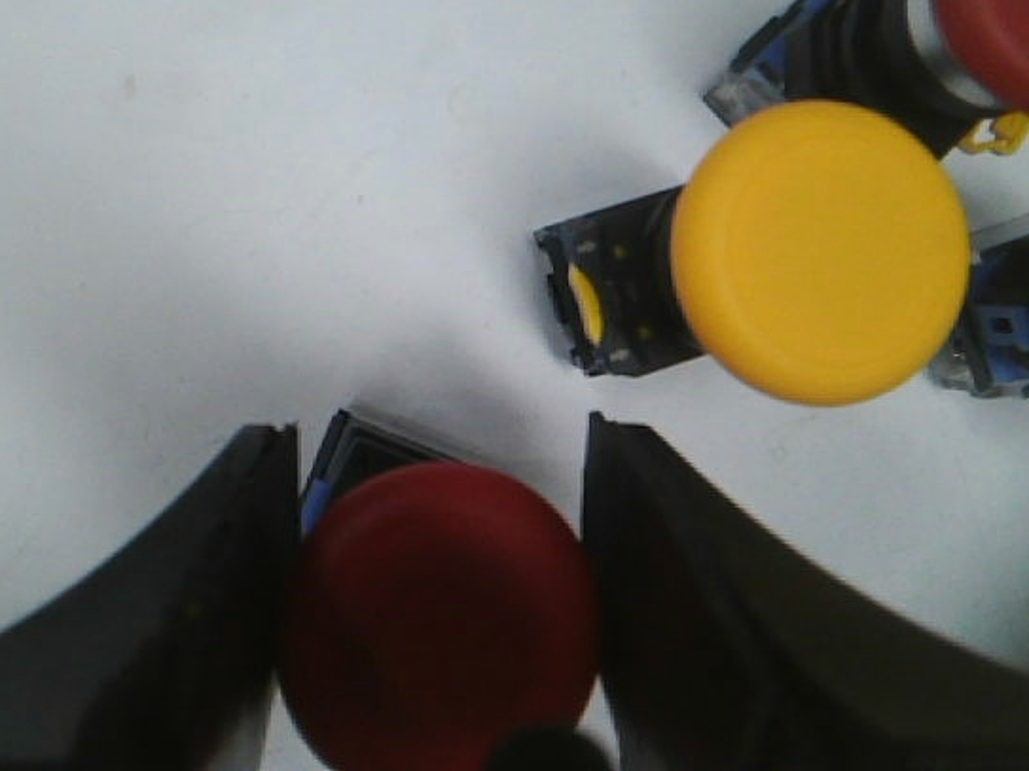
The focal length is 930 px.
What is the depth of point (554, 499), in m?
0.189
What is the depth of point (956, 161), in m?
0.204
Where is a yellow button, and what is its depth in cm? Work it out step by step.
Location: (821, 249)
Endpoints: (697, 170), (946, 336)
Span in the image = √((946 − 697)² + (336 − 170)²) = 299 px
Real span ≈ 3.8 cm
Depth = focal length × real span / span in the image = 930 × 3.8 / 299 = 11.8 cm
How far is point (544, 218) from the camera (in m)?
0.191
